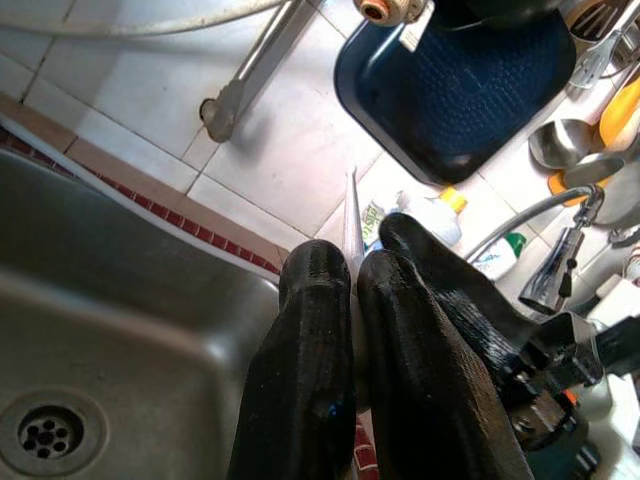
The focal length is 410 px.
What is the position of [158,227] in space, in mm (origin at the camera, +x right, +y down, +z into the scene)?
(-169, -12, 413)

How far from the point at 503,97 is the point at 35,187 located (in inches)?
20.45

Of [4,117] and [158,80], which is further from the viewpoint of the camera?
[158,80]

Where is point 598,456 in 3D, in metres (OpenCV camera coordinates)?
(0.091, 0.071, 0.131)

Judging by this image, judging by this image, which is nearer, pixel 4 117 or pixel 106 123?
pixel 4 117

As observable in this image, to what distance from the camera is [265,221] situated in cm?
55.1

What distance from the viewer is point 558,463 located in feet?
0.42

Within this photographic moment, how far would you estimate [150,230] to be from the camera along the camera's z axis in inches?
16.25

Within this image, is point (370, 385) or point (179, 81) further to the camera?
point (179, 81)

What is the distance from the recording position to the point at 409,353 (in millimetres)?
62

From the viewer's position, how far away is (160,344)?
0.47 m

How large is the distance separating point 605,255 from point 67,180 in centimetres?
90.1

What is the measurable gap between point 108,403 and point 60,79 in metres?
0.32

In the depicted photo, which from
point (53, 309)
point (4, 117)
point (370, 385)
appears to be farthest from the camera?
point (53, 309)

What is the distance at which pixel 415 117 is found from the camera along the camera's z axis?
49.5 centimetres

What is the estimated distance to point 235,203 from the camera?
52.4 centimetres

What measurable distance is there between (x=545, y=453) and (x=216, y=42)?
0.44m

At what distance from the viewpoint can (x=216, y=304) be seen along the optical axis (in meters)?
0.48

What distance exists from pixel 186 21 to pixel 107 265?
10.06 inches

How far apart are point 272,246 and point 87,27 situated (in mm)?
314

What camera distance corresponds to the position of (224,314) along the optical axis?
48.7 centimetres

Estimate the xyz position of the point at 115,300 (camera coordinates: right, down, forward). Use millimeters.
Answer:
(-229, 67, 442)

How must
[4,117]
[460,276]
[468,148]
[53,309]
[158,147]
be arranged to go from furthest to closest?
[468,148] → [158,147] → [53,309] → [4,117] → [460,276]
